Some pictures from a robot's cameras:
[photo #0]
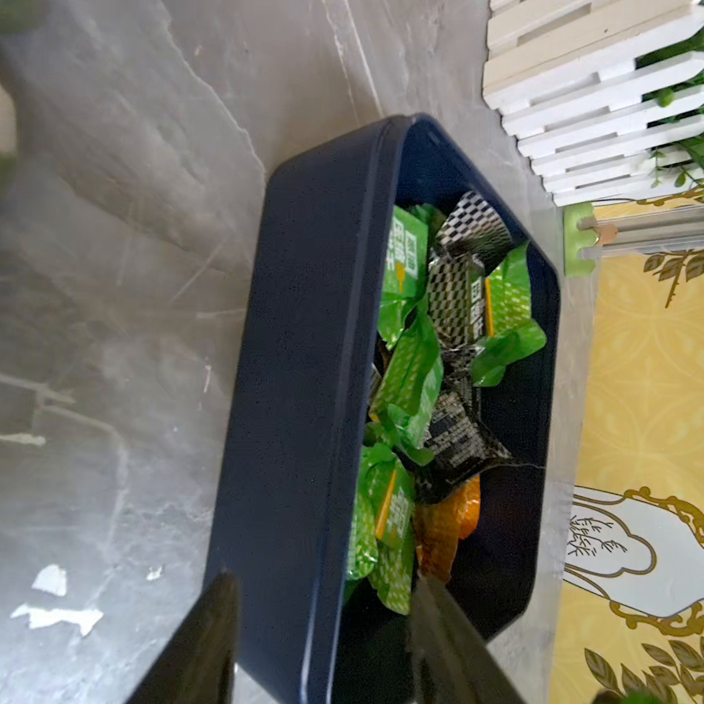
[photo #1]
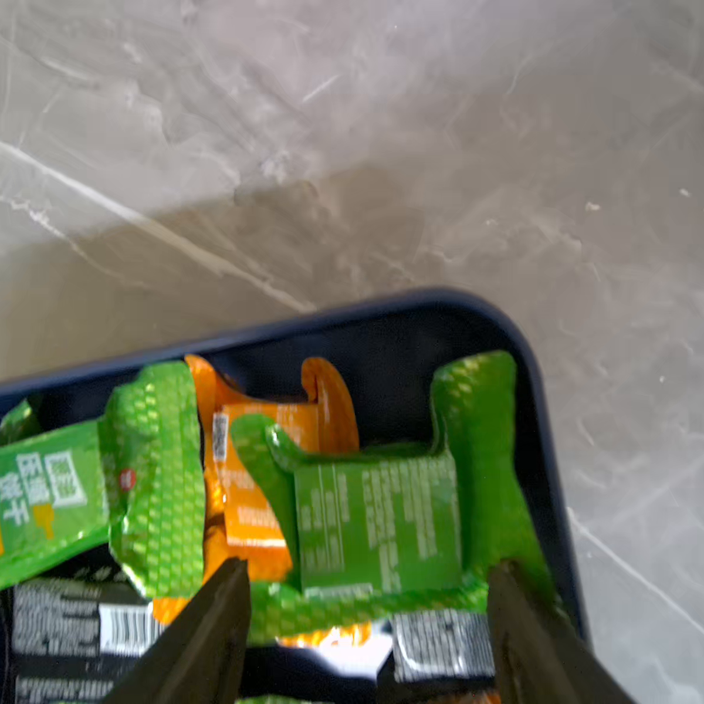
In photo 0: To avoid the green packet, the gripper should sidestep left.
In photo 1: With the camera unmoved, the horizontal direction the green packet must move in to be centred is right.
